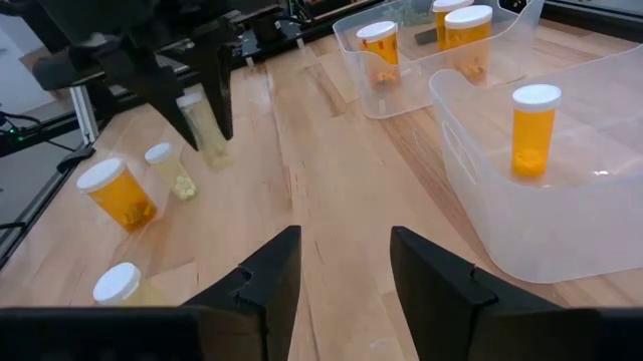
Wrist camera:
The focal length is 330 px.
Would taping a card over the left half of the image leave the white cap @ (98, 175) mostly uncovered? no
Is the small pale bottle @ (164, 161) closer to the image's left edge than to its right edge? yes
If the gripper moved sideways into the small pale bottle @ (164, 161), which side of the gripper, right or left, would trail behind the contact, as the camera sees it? right
